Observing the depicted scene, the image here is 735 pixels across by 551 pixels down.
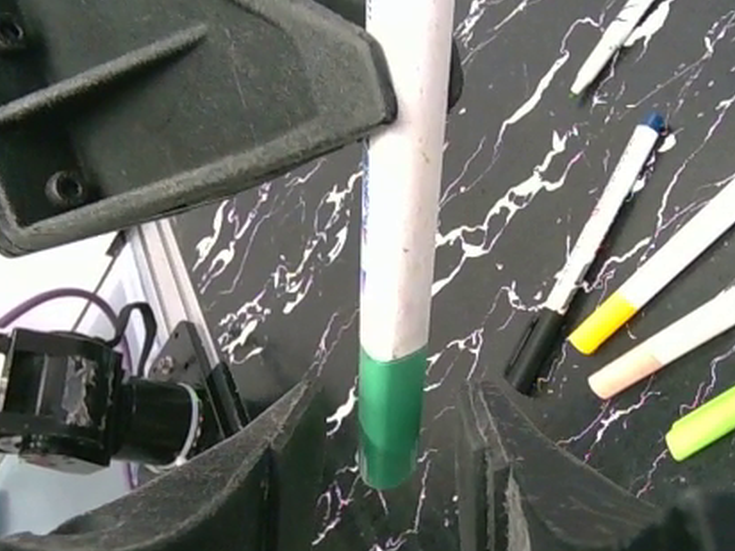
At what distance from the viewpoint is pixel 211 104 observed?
11.9 cm

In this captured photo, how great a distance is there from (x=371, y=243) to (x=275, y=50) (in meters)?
0.033

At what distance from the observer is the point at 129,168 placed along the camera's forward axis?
0.135 meters

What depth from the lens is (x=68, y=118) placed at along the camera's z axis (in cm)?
13.8

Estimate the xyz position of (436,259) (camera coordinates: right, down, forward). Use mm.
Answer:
(39, -9, 399)

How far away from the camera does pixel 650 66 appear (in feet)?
1.075

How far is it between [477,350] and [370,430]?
23.1 cm

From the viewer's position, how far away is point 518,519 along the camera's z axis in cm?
7.2

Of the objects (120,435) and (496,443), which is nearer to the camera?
(496,443)

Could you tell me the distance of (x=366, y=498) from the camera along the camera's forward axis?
1.258 ft

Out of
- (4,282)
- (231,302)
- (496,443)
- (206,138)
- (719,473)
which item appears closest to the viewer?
(496,443)

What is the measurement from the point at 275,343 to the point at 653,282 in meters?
0.285

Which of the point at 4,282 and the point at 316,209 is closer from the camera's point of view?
the point at 316,209

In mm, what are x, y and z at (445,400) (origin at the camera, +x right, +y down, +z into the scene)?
(41, 65, 361)

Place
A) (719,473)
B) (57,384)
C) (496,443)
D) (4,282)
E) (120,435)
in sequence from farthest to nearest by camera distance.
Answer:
(4,282) > (120,435) > (57,384) > (719,473) > (496,443)

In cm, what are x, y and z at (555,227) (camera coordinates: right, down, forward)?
(9.3, -2.4, 34.2)

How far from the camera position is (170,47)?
0.392 ft

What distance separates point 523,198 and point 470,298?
0.194 feet

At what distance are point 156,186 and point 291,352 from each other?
1.182 ft

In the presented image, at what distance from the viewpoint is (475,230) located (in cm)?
38.2

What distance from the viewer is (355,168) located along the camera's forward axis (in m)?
0.488

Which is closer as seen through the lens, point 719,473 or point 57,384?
point 719,473

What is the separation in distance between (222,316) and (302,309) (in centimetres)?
10.9
